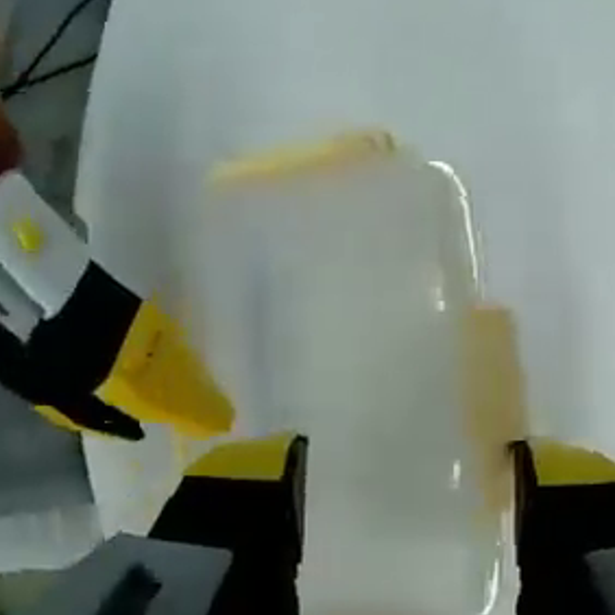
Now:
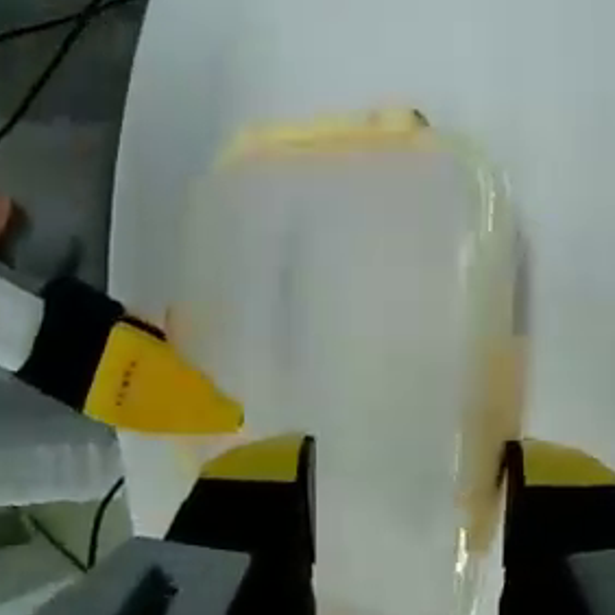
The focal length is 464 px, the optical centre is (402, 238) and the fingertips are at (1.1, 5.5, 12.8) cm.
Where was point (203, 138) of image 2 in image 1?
[166, 173]
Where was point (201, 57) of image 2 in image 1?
[156, 95]
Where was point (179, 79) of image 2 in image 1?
[136, 118]
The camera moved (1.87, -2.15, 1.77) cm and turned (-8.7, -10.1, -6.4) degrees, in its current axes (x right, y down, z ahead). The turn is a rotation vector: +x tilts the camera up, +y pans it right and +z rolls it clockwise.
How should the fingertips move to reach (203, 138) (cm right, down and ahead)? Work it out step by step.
Match in image 1: (166, 173)
Lens distortion: too large to triangulate
Depth ~ 24.6 cm
Right of the camera ~ -11.5 cm
Down from the camera ~ -5.8 cm
From the fingertips = (right, down, depth) - fingertips = (-11.5, -5.8, 24.6) - (1.1, 5.5, 12.8) = (-12.6, -11.3, 11.8) cm
If I closed now, would that point be between the fingertips? no
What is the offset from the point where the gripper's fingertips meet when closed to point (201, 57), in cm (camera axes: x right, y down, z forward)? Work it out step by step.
Match in image 1: (156, 95)
Lens distortion: too large to triangulate
Depth ~ 25.4 cm
Right of the camera ~ -12.5 cm
Down from the camera ~ -11.3 cm
From the fingertips = (right, down, depth) - fingertips = (-12.5, -11.3, 25.4) - (1.1, 5.5, 12.8) = (-13.6, -16.8, 12.6) cm
If I closed now, would that point be between the fingertips? no
